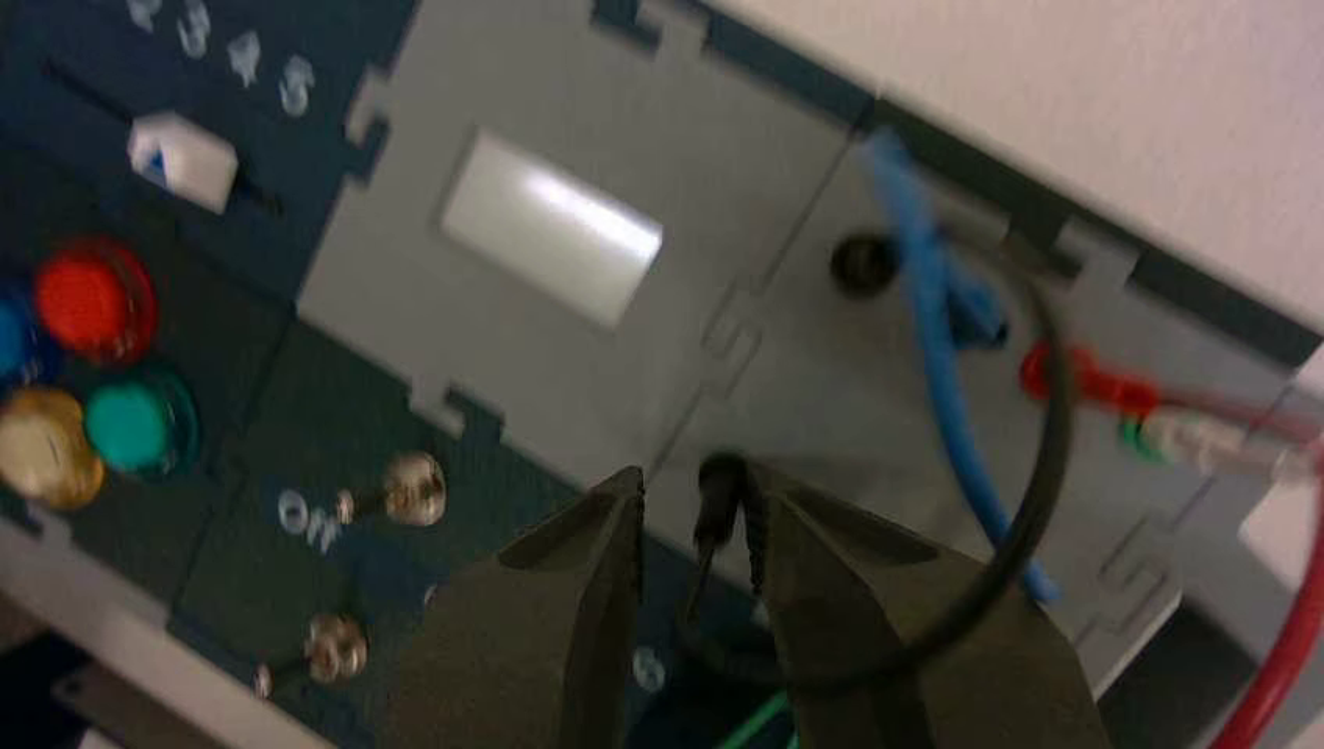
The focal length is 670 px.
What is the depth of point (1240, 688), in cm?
14.1
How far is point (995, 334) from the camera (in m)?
0.134
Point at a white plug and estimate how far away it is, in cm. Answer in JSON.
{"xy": [181, 156], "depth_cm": 14.8}
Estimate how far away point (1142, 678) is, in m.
0.145
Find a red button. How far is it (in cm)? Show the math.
Position in the image: (94, 295)
Opposite edges: (58, 341), (141, 264)
Apparent span = sqrt((141 - 58)**2 + (341 - 264)**2) = 113 px
Real span ~ 2.8 cm
Depth = focal length * real span / apparent span = 670 * 2.8 / 113 = 16.6 cm
